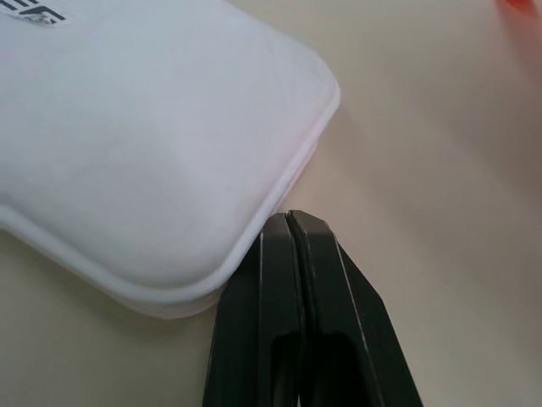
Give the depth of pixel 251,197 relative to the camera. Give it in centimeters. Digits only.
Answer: 7.8
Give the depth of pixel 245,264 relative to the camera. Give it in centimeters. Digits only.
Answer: 6.5
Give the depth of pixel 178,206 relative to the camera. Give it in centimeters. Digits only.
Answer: 7.3
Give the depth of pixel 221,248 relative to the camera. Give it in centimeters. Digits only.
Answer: 6.9
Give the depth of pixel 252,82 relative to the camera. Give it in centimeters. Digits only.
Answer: 9.8
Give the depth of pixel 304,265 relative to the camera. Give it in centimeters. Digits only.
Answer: 6.5
